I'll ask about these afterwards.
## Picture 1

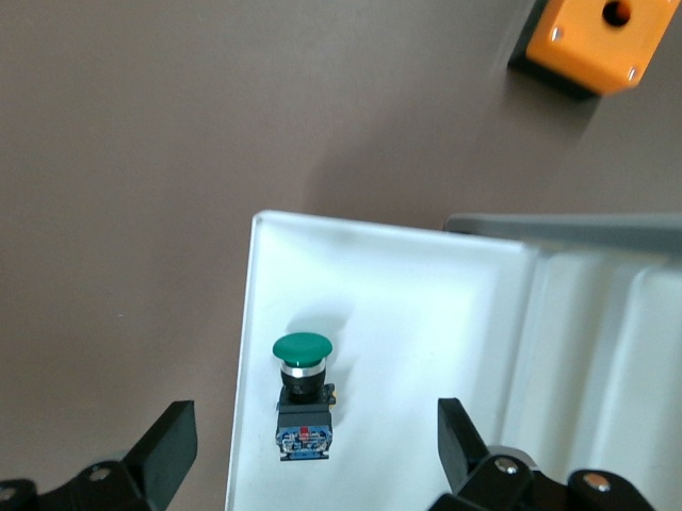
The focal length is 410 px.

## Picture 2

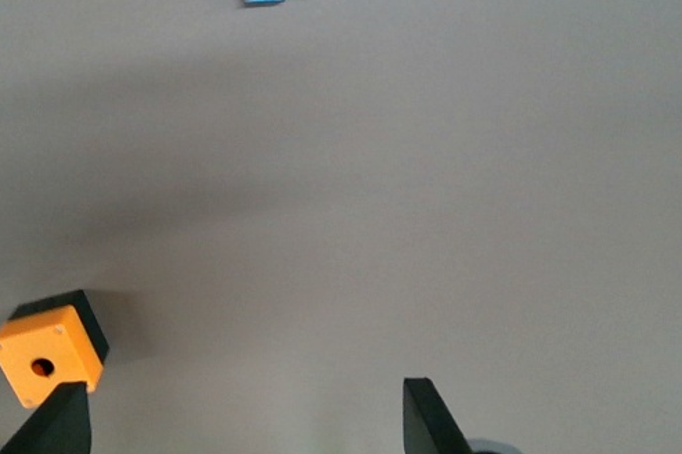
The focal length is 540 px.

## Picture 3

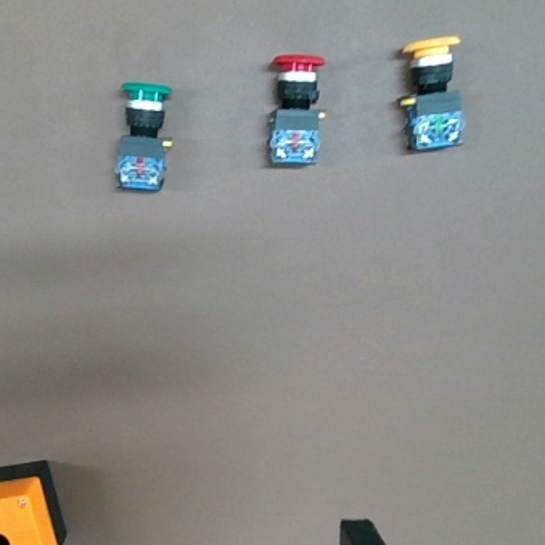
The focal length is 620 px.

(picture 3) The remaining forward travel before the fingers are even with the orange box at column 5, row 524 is 31.4 cm.
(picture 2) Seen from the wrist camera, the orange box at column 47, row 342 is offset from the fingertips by 19.6 cm left.
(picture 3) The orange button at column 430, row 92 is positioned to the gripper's right.
